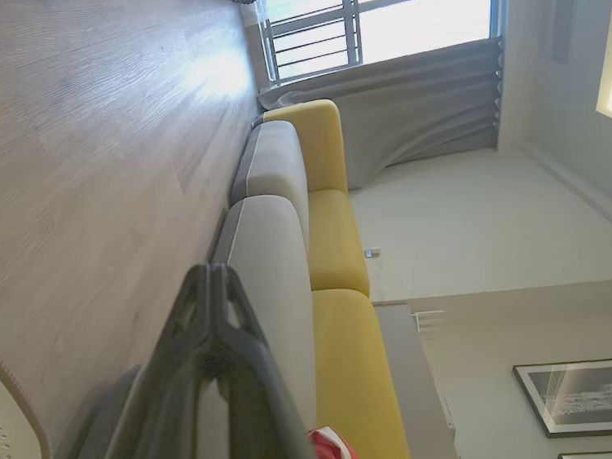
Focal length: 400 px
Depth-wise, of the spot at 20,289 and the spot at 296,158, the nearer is the spot at 20,289.
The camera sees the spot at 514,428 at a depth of 2.13 m.
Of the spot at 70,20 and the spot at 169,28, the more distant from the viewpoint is the spot at 169,28.
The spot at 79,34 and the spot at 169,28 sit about 0.74 m from each other.
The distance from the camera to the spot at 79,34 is 0.84 m.
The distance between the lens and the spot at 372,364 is 1.78 m.
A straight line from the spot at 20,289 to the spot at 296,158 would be 2.05 m long.
